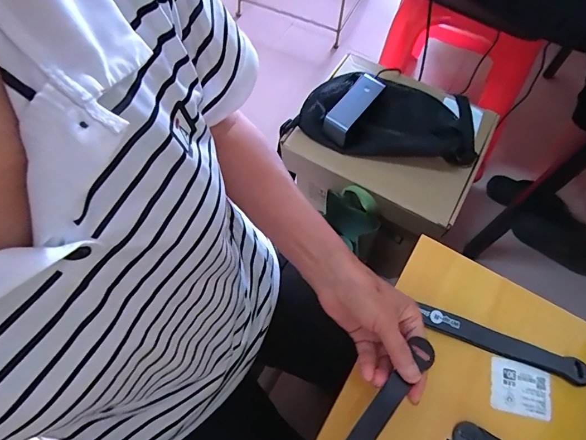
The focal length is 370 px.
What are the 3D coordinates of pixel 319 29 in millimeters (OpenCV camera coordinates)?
(99, -686, 1346)

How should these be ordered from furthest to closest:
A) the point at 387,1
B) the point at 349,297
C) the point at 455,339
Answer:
the point at 387,1 → the point at 455,339 → the point at 349,297

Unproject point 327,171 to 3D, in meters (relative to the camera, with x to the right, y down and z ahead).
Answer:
(0.063, -0.086, 0.660)

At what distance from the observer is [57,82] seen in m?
0.161

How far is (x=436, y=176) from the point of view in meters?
0.637

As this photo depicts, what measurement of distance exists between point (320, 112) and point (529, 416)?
1.736 feet

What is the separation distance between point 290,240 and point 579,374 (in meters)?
0.314

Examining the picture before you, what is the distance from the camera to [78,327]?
21.2 centimetres

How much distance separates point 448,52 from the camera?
1.270 meters

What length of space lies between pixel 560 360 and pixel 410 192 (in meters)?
0.327

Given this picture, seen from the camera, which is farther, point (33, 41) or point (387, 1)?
point (387, 1)

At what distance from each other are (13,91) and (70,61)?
25 millimetres

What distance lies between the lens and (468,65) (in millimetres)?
1239

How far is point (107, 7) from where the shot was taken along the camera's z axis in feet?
0.612

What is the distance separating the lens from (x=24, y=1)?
15.1 cm

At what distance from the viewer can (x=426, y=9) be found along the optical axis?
73.0 cm

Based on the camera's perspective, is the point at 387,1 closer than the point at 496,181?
No

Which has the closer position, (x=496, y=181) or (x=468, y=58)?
(x=496, y=181)

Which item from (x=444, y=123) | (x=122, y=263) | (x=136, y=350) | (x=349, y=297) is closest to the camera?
(x=122, y=263)

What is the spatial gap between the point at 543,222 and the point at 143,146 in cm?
106.4

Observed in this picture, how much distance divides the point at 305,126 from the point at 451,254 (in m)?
0.356

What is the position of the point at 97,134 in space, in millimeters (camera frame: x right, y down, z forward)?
(-84, -37, 170)

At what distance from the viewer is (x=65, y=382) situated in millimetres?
213
